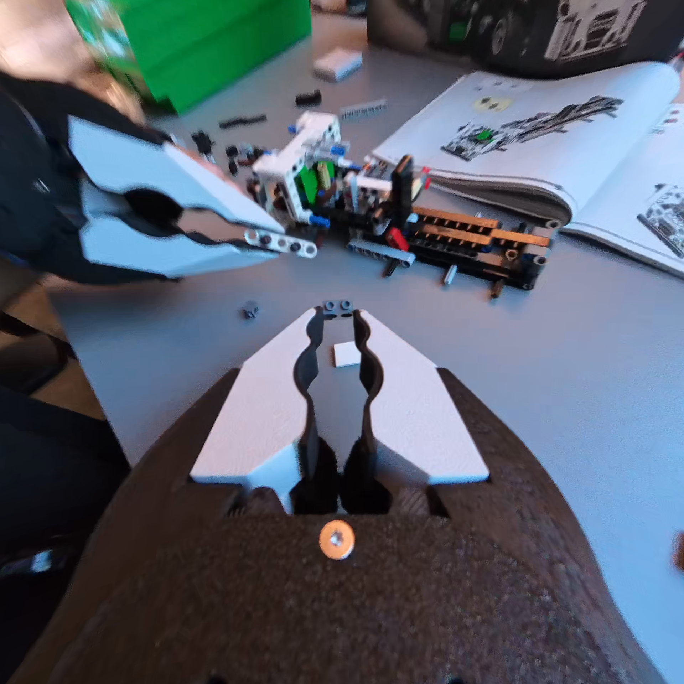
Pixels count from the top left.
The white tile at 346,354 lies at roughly 18.8 centimetres from the camera.
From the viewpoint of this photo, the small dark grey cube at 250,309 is 21.3 centimetres away.
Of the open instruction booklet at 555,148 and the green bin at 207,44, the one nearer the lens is the open instruction booklet.
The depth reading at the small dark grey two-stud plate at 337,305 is 14.9 centimetres.
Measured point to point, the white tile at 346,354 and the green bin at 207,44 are 47.7 centimetres apart.
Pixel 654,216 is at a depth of 19.4 centimetres.
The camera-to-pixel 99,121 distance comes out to 13.1 centimetres.
